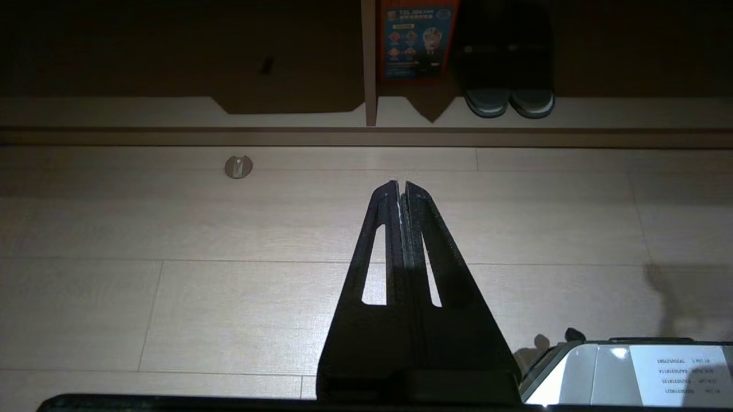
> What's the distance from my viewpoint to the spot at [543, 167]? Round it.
0.77 m.
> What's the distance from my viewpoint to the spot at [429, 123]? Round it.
0.73 m.
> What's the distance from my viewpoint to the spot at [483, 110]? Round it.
0.71 m.
